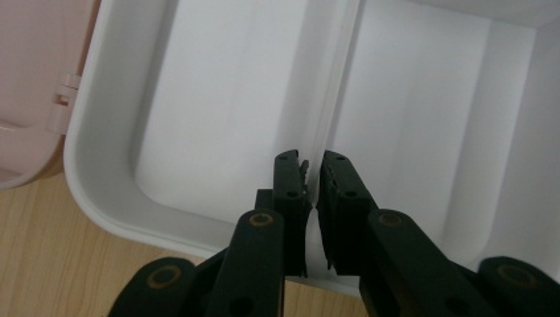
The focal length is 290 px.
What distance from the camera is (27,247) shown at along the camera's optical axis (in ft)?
0.739

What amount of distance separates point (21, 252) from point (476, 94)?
0.353 m

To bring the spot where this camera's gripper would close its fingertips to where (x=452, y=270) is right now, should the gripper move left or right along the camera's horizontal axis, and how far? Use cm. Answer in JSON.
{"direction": "right", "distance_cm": 2.2}

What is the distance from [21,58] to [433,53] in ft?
0.750

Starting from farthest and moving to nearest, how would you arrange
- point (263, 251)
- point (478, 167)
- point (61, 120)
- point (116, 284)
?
point (116, 284), point (478, 167), point (61, 120), point (263, 251)

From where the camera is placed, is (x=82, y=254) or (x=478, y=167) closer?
(x=478, y=167)

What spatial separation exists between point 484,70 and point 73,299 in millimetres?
340

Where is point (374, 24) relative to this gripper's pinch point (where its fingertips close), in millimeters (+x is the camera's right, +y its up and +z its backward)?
(51, 94, -73)

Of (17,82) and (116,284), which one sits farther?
(116,284)

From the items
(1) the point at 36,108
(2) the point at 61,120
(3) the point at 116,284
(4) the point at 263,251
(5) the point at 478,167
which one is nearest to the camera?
(4) the point at 263,251

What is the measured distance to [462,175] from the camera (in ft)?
0.584

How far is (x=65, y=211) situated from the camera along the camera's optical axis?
0.225 m

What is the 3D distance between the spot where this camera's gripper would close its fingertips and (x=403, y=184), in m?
0.097

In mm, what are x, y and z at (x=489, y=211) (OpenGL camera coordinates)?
(132, -34, -177)

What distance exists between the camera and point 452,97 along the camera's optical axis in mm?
182

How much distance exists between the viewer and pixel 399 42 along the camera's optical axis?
0.183 meters

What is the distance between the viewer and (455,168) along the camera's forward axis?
179 mm

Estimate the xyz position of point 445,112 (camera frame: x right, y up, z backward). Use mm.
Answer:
(107, 29, -181)

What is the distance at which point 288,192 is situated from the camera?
0.081 m

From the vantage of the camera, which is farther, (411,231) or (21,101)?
(21,101)

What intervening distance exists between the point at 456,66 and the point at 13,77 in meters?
0.246

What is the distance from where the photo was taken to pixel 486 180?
0.581ft

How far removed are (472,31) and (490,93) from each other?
1.66 inches

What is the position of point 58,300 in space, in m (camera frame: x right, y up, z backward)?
(-0.173, -0.112, -0.223)

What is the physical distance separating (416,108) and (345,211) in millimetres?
134

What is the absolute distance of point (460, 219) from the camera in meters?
0.179

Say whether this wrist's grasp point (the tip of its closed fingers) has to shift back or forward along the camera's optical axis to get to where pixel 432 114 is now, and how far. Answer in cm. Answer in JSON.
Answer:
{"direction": "forward", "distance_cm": 6.9}
